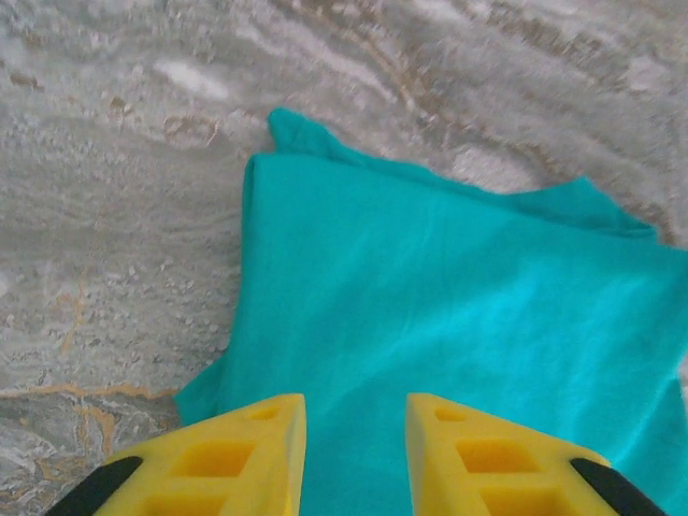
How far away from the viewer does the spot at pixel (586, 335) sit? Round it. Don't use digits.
nineteen centimetres
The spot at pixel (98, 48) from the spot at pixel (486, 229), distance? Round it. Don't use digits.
eighteen centimetres
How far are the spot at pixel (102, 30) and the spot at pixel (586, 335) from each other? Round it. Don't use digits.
twenty-five centimetres
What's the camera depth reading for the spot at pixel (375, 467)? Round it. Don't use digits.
fifteen centimetres
